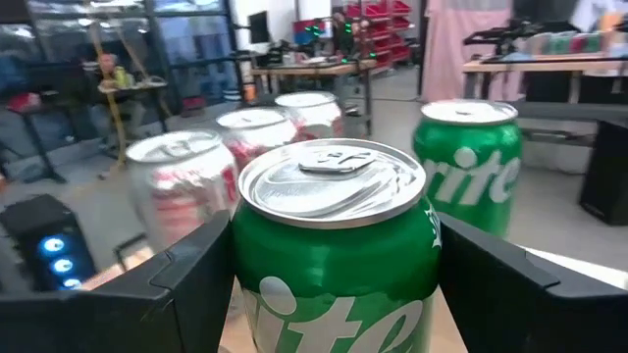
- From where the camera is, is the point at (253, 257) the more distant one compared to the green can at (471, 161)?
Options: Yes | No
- No
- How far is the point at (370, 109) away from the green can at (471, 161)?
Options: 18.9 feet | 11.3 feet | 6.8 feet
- 11.3 feet
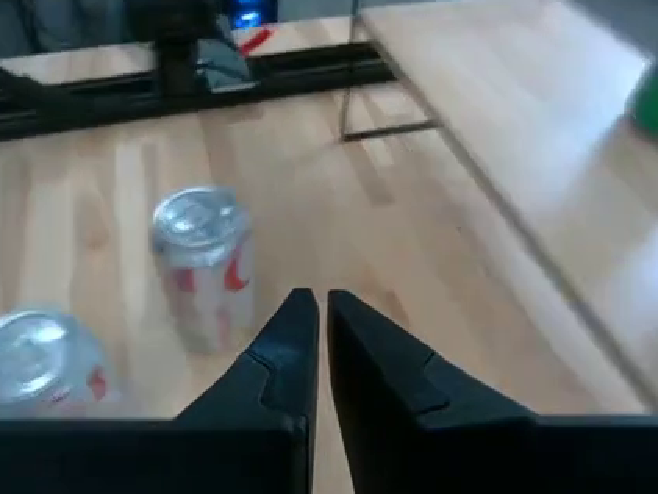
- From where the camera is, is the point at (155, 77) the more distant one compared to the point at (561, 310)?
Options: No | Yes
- Yes
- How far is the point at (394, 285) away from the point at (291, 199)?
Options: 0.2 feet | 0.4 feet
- 0.4 feet
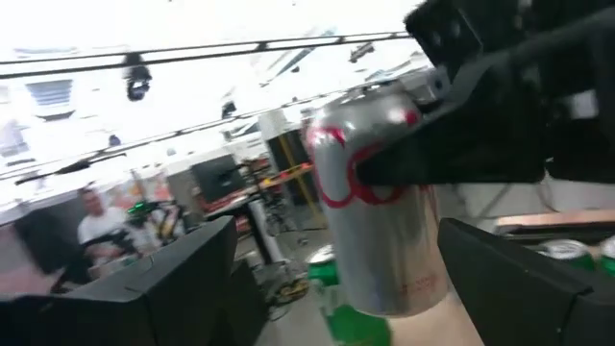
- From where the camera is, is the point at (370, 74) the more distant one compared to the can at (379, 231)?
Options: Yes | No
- Yes
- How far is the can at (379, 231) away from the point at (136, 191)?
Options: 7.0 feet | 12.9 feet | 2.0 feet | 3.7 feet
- 12.9 feet
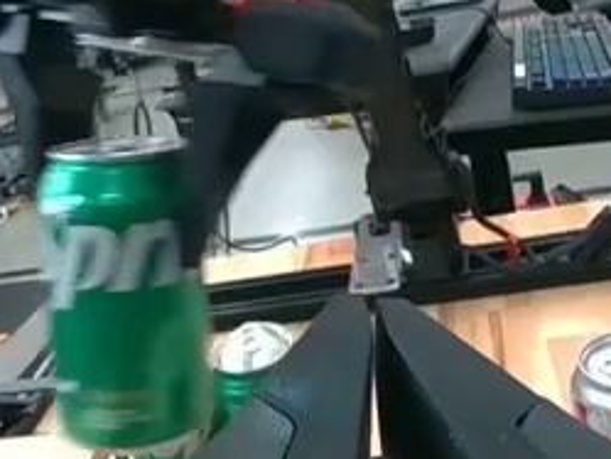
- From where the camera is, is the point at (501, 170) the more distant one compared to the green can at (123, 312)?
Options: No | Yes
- Yes
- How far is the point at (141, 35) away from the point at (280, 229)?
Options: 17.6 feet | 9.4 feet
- 9.4 feet
